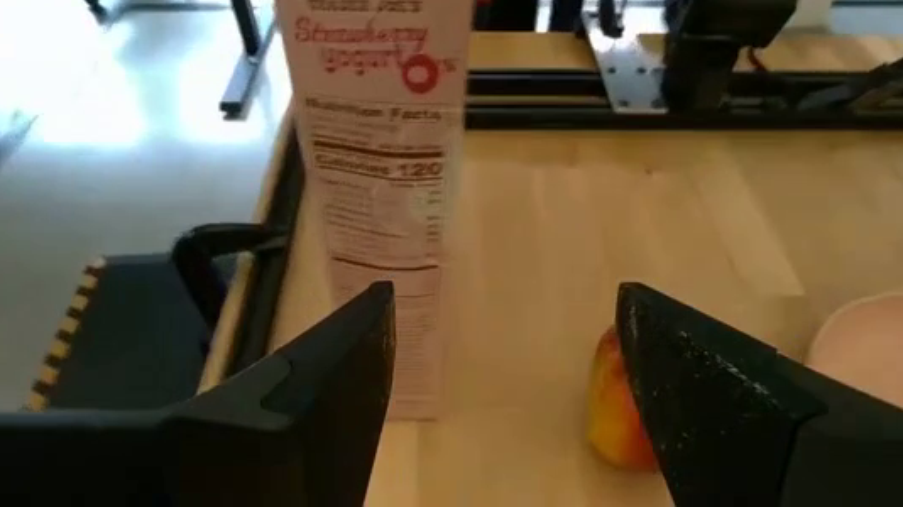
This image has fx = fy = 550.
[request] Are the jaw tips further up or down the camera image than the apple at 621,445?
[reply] up
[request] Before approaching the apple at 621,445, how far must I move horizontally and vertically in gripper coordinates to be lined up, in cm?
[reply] 8 right / 16 down
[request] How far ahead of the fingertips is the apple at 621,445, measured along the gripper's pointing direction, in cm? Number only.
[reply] 13
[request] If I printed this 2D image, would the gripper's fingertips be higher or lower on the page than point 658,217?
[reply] lower
